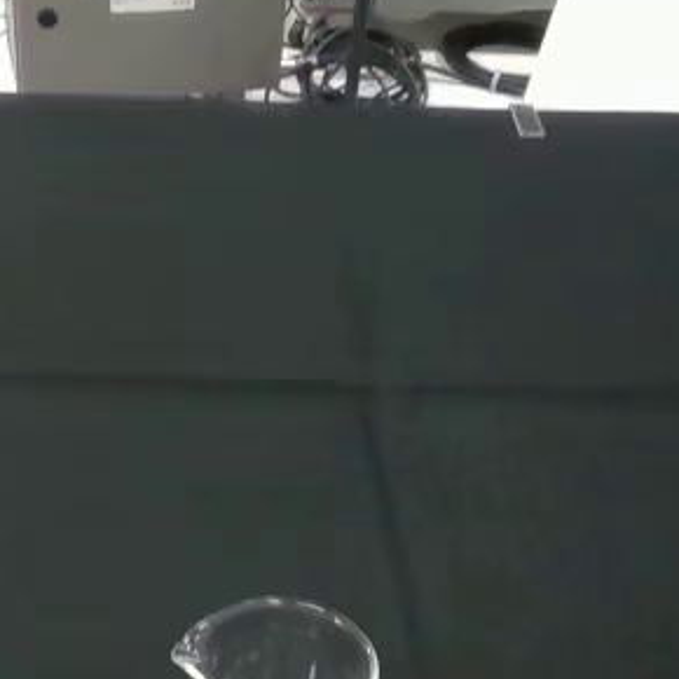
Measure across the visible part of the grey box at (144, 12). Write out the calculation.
Physical size ≈ 41.0 cm
Endpoints: (10, 12), (284, 12)
Size in pixels = 284 - 10 = 274 px
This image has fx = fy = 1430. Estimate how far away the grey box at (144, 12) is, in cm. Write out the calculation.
Depth = focal length * physical size / size in pixels = 1430 * 41.0 / 274 = 214.0 cm
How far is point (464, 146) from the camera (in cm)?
100.2
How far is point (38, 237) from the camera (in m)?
0.88
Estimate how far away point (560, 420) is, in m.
0.78
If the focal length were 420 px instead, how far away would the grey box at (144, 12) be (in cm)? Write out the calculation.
Depth = focal length * physical size / size in pixels = 420 * 41.0 / 274 = 62.8 cm
